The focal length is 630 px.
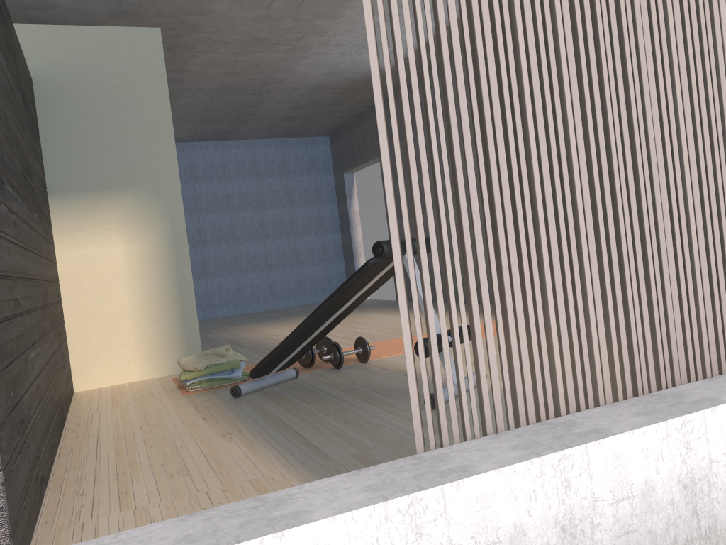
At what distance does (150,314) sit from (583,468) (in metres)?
3.79

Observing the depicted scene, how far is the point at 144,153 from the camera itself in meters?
4.52

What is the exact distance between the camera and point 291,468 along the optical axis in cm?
214

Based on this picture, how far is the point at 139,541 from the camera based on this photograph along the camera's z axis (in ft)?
3.46

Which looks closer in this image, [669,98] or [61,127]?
[669,98]

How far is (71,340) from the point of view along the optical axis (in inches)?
170

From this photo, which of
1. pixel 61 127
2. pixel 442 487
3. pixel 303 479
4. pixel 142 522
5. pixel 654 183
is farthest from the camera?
pixel 61 127

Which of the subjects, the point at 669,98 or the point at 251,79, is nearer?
the point at 669,98

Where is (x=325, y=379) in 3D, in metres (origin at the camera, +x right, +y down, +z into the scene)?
(-0.22, 0.62, 3.68)

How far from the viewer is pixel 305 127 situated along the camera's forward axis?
383 inches

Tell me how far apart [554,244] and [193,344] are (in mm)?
3595

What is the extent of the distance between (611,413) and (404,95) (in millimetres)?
861

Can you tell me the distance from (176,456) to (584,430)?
168 centimetres

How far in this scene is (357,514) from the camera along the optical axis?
107 cm

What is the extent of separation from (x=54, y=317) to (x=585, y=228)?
119 inches

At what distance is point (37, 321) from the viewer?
267 centimetres

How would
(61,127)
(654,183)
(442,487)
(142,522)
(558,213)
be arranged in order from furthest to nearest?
(61,127) > (142,522) > (654,183) > (558,213) > (442,487)

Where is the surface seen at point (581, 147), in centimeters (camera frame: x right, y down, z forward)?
(53, -31, 154)

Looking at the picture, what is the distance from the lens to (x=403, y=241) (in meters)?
2.93

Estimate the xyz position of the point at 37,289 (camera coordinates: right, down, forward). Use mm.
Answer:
(-1459, 75, 2816)

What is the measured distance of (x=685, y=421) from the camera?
4.49 feet

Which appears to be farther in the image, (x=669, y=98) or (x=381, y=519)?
(x=669, y=98)

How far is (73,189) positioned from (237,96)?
11.8 ft
